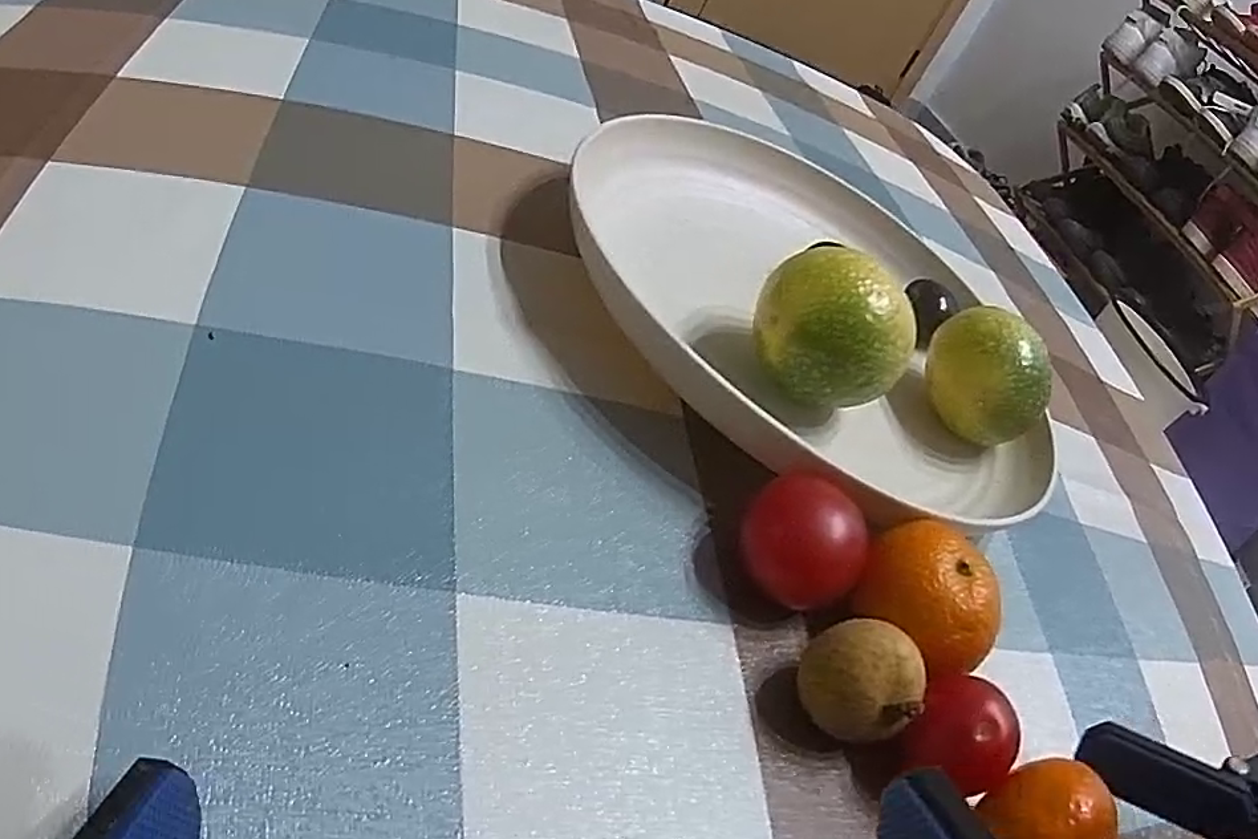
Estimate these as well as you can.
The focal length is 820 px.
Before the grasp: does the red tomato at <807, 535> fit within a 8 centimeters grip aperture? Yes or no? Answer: yes
